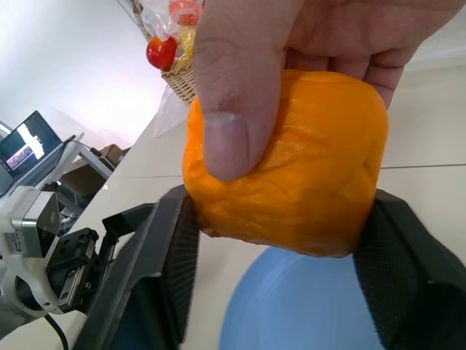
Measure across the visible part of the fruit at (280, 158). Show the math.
Actual size: about 4.9 cm
Edge pixels: (264, 243), (298, 71)
Apparent size = sqrt((298 - 264)^2 + (243 - 71)^2) = 175 px
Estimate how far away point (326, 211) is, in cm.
7.2
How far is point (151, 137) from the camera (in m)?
0.72
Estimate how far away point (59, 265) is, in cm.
24.3
